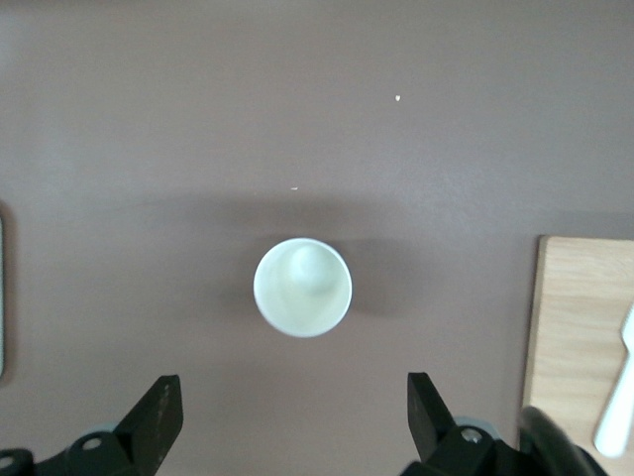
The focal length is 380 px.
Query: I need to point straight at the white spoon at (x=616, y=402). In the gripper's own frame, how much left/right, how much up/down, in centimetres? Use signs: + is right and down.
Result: (27.5, 10.3)
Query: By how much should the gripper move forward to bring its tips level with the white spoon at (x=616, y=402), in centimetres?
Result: 15.9
